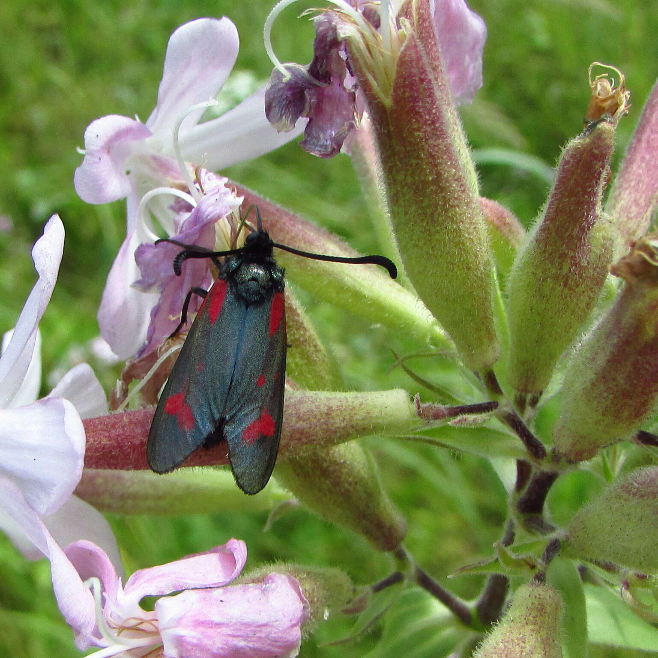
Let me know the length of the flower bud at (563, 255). 1.9 cm.
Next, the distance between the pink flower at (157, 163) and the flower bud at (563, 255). 3.0 cm.
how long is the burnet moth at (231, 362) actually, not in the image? 1.7 cm.
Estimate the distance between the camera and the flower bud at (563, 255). 7.3 cm.
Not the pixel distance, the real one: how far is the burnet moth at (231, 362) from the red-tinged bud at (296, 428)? 0.6 cm.
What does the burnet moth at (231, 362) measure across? 0.7 cm.
